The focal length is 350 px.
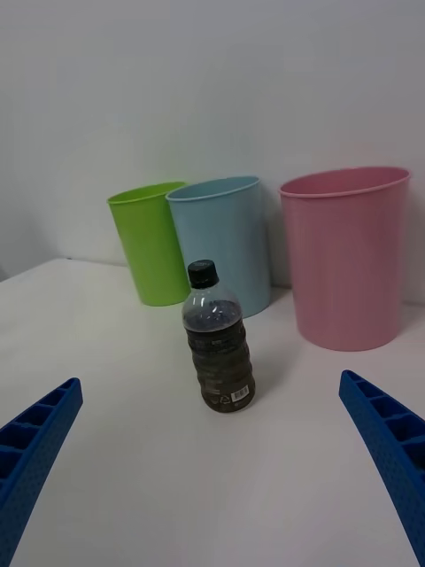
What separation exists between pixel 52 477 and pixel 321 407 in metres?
0.315

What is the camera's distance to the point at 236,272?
1.928ft

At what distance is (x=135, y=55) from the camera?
65.0 centimetres

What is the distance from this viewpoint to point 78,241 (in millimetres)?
1077

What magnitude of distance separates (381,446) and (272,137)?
1.813 feet

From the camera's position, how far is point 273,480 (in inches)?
13.14

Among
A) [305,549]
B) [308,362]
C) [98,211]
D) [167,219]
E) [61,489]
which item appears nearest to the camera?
[305,549]

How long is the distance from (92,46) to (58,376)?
64.6 centimetres

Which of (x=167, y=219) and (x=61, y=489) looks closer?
(x=61, y=489)

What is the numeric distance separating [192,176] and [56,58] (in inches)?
16.86

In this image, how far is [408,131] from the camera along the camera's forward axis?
18.09 inches

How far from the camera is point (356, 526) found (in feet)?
0.931

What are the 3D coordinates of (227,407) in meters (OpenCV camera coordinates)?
(0.023, 0.144, 0.416)

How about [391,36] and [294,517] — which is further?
[391,36]

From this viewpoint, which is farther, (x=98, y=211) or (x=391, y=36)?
(x=98, y=211)

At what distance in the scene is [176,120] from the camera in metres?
0.663

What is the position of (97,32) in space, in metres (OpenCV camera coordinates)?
(-0.217, -0.497, 0.672)

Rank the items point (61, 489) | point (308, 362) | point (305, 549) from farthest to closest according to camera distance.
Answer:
point (308, 362), point (61, 489), point (305, 549)

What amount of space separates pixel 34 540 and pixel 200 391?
23.3 centimetres

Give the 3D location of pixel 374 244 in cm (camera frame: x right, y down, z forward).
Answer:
(20.1, -5.0, 41.9)

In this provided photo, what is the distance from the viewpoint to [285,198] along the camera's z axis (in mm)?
452

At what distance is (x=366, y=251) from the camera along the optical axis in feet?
1.382

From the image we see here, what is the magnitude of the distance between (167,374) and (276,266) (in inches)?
12.23
